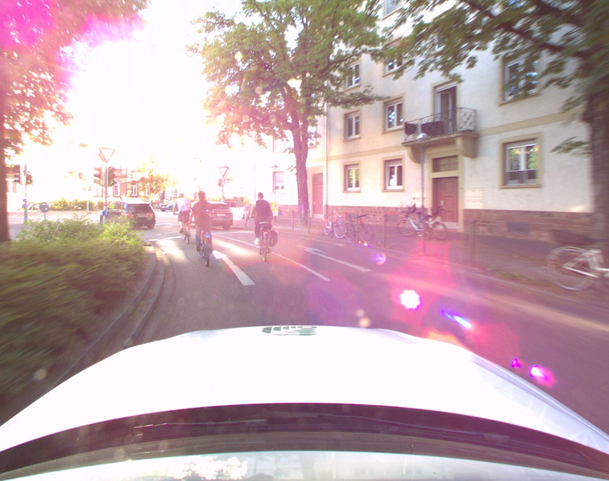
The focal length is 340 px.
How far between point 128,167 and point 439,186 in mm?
44832

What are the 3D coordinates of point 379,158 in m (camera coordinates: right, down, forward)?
(3.99, -4.37, 17.95)

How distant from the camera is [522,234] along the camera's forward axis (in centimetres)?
1218

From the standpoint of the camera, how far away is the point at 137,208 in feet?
54.8

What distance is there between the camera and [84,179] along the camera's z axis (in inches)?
1579

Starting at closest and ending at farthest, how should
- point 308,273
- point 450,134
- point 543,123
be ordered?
point 308,273 → point 543,123 → point 450,134

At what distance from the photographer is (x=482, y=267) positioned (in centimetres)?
767

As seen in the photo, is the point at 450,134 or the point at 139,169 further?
the point at 139,169

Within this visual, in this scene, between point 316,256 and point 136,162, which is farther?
point 136,162

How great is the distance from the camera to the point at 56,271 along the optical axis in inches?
136

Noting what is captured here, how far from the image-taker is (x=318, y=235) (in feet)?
46.8

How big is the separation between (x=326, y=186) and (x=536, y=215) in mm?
11741

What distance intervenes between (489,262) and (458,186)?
277 inches

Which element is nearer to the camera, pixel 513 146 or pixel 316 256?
pixel 316 256

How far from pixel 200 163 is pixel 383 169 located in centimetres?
5151

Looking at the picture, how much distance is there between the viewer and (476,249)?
985 centimetres

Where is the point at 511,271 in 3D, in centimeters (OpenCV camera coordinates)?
(406, 57, 706)

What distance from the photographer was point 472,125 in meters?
13.4

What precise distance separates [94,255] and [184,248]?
6.80 meters

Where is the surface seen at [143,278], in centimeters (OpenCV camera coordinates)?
(-269, 62, 560)

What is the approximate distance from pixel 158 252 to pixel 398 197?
11.9 metres

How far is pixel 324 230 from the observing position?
14752mm

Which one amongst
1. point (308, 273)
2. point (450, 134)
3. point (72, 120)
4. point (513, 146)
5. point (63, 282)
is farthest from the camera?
point (450, 134)
